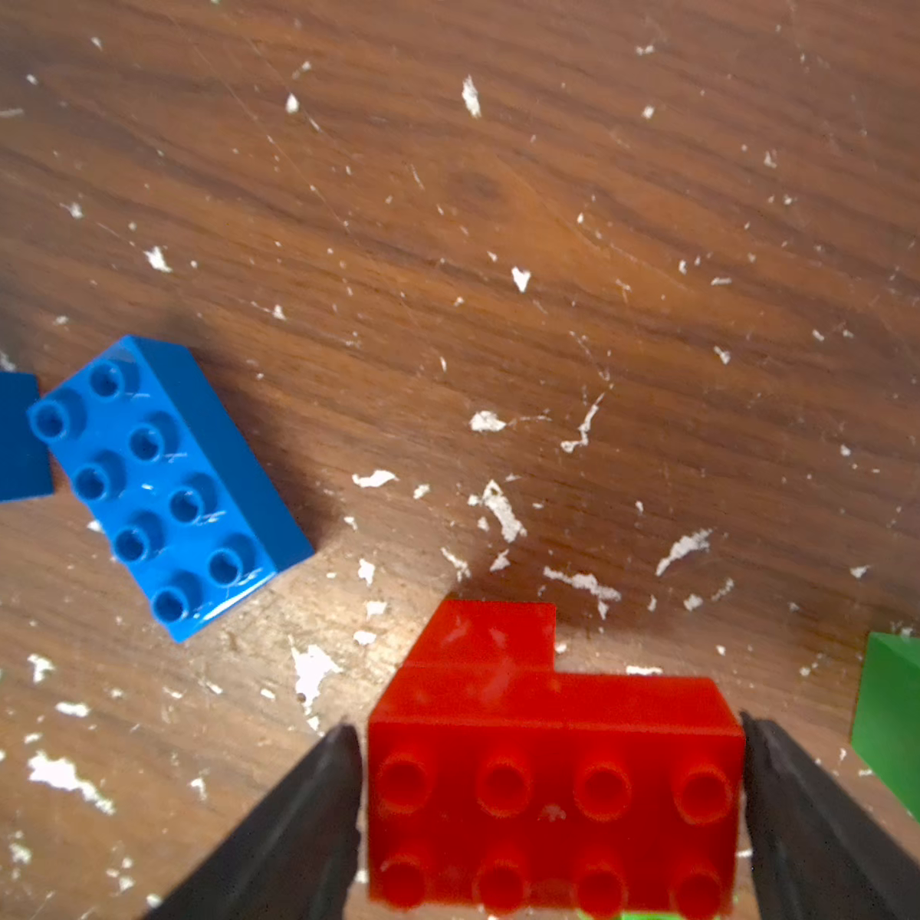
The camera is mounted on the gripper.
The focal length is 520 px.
is the robot hand on the right or left of the red square brick @ [481, 636] in this shot?
A: right B: left
Answer:
A
What displacement of the red square brick @ [481, 636], in camera-frame left/right, up/down and forward/back, would make it coincide with the red oblong brick @ [556, 796]?
Answer:
Right by 0.016 metres, then down by 0.013 metres, then back by 0.035 metres
